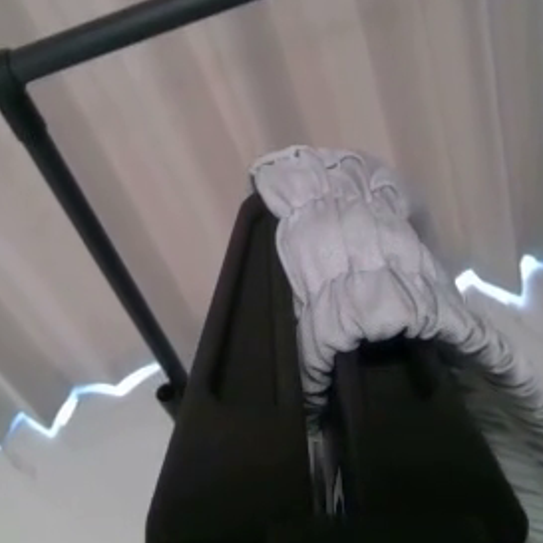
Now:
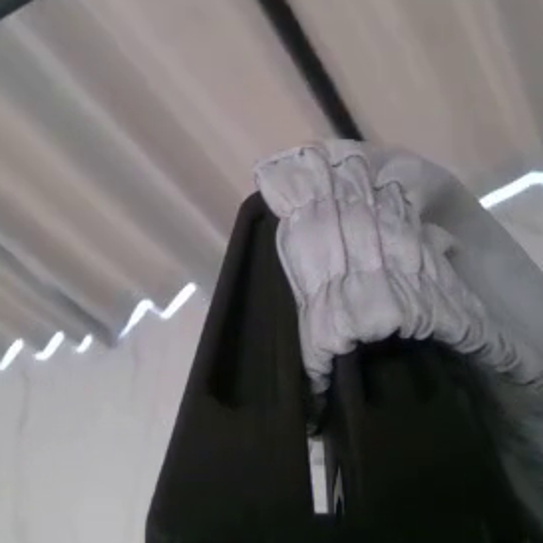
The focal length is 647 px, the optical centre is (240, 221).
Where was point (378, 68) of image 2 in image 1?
[175, 216]
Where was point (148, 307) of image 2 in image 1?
out of view
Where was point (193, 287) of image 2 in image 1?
out of view
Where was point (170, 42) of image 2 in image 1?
out of view
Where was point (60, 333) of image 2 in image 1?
out of view
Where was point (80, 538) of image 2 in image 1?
out of view
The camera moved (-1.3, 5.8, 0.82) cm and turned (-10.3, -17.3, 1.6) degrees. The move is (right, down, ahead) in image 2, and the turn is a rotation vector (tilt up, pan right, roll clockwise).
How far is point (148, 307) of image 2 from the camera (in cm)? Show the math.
Same point in image 1: out of view, so can't triangulate
Depth ~ 200.4 cm
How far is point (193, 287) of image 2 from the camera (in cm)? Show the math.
Same point in image 1: out of view, so can't triangulate
Depth ~ 187.7 cm
